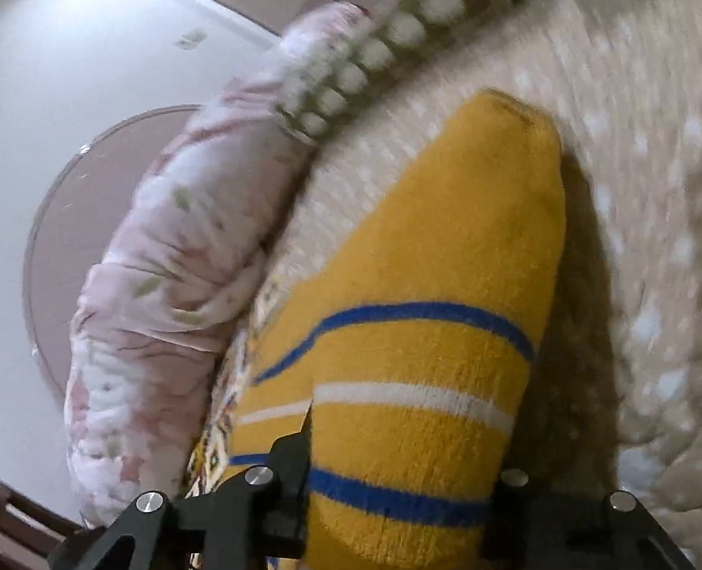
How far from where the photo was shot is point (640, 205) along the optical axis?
11.0cm

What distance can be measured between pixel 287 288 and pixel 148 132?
4.479 ft

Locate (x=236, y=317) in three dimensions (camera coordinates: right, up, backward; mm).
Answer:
(-175, -48, -545)

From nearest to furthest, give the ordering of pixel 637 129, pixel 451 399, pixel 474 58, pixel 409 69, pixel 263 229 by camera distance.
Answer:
1. pixel 451 399
2. pixel 637 129
3. pixel 474 58
4. pixel 409 69
5. pixel 263 229

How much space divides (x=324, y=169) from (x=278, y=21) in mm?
1912

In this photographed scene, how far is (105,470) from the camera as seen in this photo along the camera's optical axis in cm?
42.2

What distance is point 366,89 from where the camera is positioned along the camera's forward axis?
0.41 m

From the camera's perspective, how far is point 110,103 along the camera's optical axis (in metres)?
1.27

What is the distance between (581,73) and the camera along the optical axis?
17.1cm

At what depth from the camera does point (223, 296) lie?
19.72 inches

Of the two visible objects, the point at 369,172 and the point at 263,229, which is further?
the point at 263,229

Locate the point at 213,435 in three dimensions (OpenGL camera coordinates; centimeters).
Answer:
(-17.7, -18.6, -41.8)

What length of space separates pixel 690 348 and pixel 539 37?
0.27 metres

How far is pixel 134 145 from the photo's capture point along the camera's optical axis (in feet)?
4.16

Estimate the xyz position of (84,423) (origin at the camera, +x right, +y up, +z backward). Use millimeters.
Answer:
(-423, -204, -441)

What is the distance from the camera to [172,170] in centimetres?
50.0

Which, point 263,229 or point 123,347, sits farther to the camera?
point 263,229

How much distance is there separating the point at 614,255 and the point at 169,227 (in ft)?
1.65

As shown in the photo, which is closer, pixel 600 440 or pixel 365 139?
pixel 600 440

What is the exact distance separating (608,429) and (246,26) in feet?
7.79

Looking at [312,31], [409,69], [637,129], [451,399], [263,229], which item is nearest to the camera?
[451,399]

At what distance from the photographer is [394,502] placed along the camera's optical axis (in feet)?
0.20
